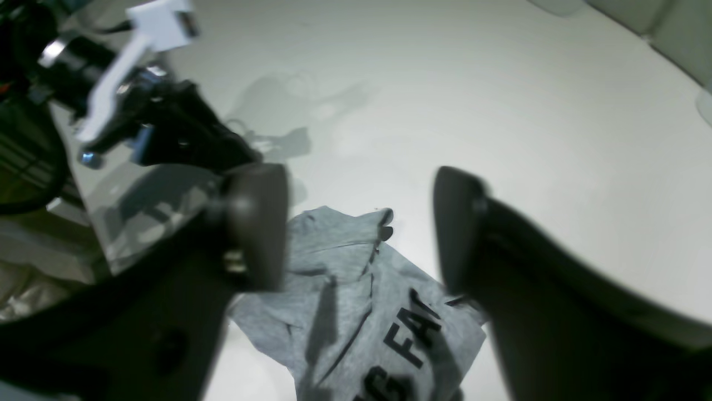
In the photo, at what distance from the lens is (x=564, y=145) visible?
381mm

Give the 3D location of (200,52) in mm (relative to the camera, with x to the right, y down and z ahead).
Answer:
(-261, -248, 507)

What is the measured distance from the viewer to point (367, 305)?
1.035 feet

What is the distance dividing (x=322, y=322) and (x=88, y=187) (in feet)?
1.264

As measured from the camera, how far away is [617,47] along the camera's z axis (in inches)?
17.11

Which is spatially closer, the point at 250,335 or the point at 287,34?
the point at 250,335

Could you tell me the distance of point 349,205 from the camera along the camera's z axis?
375 mm

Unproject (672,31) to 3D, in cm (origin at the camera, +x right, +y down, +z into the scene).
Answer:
(43.9, -23.5, 41.3)

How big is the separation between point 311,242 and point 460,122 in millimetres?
251

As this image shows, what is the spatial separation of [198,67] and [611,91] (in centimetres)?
60.9

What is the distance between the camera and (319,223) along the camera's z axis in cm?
35.6

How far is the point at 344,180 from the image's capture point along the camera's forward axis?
389 mm

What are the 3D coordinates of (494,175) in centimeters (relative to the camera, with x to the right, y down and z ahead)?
(16.8, -3.1, 37.3)

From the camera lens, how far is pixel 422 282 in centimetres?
32.6

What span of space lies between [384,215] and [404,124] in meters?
0.137

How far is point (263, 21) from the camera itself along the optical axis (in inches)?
20.59

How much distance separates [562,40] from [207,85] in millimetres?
541

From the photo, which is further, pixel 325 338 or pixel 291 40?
pixel 291 40

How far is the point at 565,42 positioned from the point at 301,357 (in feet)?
1.804

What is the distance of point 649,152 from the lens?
36.6 cm

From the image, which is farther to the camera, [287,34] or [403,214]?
[287,34]
